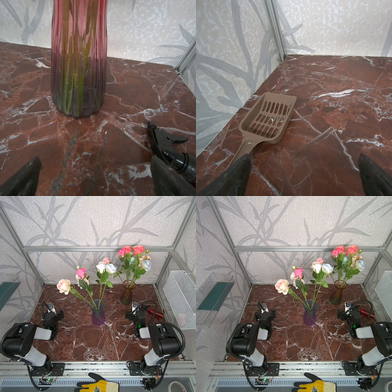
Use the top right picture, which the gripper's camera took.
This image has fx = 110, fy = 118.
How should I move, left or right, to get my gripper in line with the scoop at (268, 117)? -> Left.
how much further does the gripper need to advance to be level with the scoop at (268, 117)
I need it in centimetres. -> 13 centimetres.
